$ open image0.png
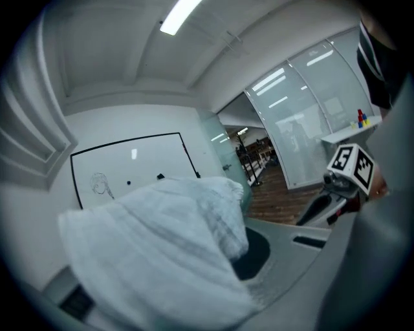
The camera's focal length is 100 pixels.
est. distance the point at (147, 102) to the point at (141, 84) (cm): 60
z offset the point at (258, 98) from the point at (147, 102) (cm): 23
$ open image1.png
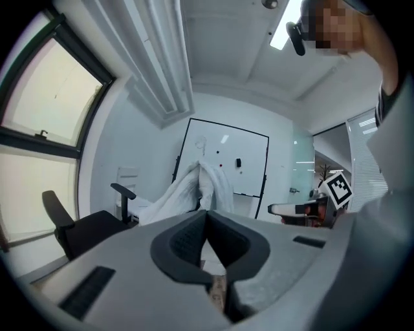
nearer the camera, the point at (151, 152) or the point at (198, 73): point at (151, 152)
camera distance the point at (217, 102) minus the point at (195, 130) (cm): 40
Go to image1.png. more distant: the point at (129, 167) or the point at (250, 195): point at (250, 195)
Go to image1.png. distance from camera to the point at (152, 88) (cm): 106
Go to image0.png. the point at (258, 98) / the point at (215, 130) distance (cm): 119
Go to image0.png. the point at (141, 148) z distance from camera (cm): 88
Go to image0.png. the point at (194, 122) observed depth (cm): 195
